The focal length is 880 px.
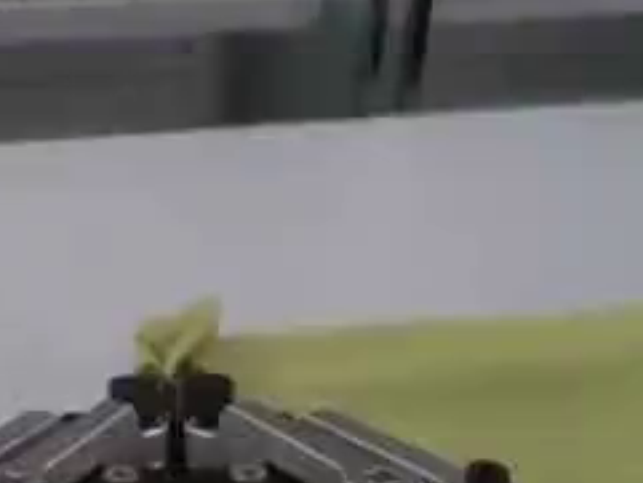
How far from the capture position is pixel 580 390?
27.7 cm

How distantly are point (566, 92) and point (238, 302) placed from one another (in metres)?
1.321

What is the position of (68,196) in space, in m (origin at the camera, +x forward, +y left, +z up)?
(0.365, 0.108, 0.019)

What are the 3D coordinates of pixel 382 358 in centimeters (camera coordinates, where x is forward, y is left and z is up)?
(27.3, -1.6, -3.4)

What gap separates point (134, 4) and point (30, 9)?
10.6cm

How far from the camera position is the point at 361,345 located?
0.277m

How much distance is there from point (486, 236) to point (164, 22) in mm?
592

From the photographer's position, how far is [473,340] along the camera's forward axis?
0.943 ft

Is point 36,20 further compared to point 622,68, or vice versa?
point 622,68

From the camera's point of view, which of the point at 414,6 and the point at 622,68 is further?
the point at 622,68

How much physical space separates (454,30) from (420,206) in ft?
3.537

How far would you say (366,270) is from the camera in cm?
34.3

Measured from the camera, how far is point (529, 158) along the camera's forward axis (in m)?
0.447

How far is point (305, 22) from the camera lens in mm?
924

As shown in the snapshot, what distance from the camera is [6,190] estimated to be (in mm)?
363

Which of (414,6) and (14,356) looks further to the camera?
(414,6)

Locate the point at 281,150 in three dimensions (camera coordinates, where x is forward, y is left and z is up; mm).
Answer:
(427, 20, 43)

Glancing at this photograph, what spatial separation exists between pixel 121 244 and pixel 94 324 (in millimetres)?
53

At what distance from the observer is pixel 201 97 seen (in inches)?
50.52

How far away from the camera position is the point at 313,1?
2.989ft

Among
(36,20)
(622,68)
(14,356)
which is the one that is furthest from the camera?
(622,68)

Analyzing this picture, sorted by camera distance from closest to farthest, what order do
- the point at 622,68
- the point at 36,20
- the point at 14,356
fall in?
the point at 14,356 < the point at 36,20 < the point at 622,68

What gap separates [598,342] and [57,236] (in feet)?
0.628
